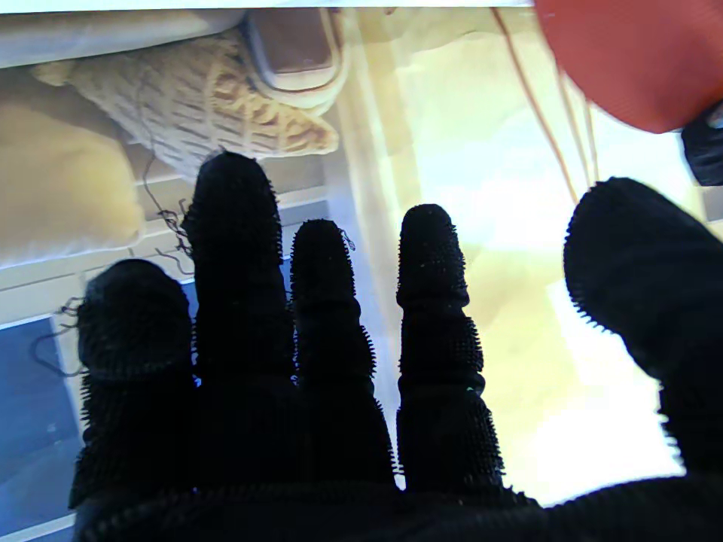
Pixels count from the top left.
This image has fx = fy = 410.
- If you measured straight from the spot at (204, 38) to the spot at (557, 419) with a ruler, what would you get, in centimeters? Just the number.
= 69
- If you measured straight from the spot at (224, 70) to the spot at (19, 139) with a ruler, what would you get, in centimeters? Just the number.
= 23
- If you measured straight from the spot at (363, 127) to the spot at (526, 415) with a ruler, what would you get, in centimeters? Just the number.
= 45
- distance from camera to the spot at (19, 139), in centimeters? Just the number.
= 41
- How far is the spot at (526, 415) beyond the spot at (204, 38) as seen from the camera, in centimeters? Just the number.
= 12
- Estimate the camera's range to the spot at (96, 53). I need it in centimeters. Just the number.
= 43
